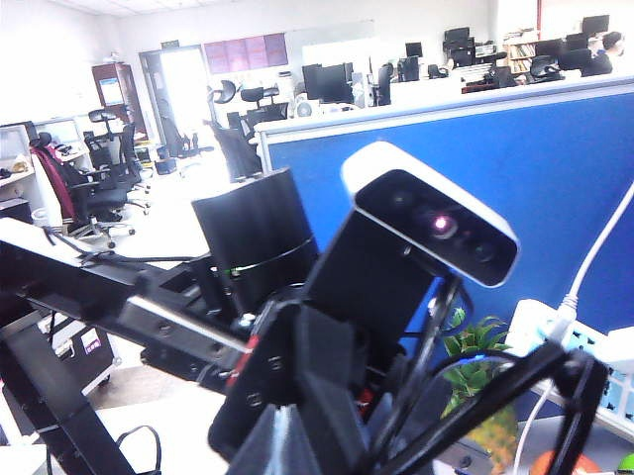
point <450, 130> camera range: 19.4 inches.
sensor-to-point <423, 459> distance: 4.8 inches.
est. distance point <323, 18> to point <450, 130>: 201.7 inches.
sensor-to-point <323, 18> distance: 199.2 inches.
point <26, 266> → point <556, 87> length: 20.7 inches.
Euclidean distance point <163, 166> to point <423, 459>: 220.4 inches.
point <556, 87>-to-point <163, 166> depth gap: 190.2 inches.
